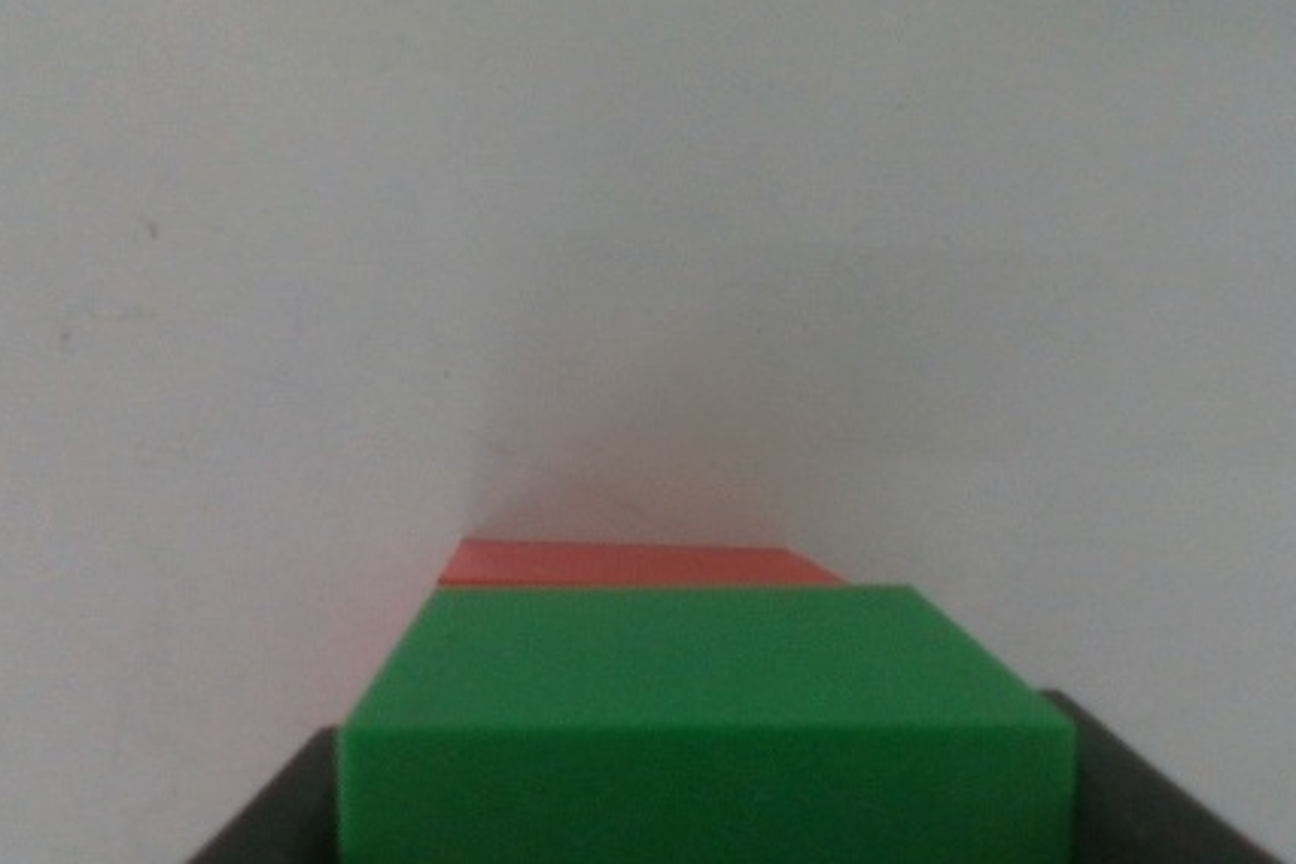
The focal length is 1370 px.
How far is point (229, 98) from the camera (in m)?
0.196
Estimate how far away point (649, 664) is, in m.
0.131
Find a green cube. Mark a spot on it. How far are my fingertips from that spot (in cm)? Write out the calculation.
Where the fingertips would meet: pixel (721, 806), depth ~ 11.9 cm
Green cube: pixel (707, 792), depth ~ 10.5 cm
Forward = object depth - fingertip depth = 10.5 - 11.9 = -1.4 cm
Right of the fingertips ~ -0.2 cm
Down from the fingertips ~ -0.4 cm
Distance = sqrt(forward**2 + right**2 + down**2) = sqrt((-1.4)**2 + (-0.2)**2 + (-0.4)**2) = 1.5 cm
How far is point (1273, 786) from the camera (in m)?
0.212
